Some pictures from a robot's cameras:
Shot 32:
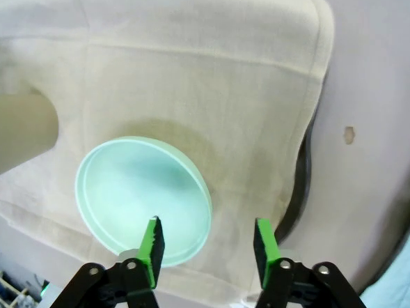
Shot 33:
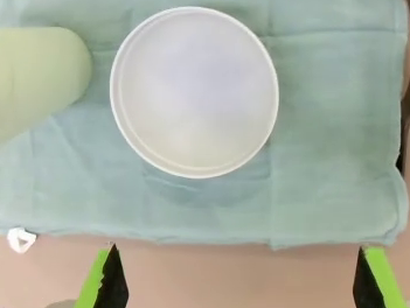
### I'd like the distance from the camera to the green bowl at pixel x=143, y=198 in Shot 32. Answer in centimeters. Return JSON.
{"result_cm": 21.8}

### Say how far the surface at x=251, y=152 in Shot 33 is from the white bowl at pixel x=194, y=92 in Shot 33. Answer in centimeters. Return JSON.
{"result_cm": 6.9}

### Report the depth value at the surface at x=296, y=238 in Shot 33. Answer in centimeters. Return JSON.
{"result_cm": 32.8}

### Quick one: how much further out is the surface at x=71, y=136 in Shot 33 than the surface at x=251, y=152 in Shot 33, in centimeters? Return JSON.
{"result_cm": 8.1}

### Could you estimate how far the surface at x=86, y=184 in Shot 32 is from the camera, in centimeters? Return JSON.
{"result_cm": 19.6}

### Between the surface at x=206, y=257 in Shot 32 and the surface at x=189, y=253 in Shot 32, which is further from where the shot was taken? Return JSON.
{"result": "surface at x=206, y=257 in Shot 32"}

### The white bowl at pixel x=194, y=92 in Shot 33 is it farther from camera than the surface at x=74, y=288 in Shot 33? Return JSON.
{"result": false}

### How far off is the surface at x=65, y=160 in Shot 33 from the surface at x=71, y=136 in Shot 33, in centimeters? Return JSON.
{"result_cm": 2.4}

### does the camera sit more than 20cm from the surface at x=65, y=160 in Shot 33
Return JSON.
{"result": true}

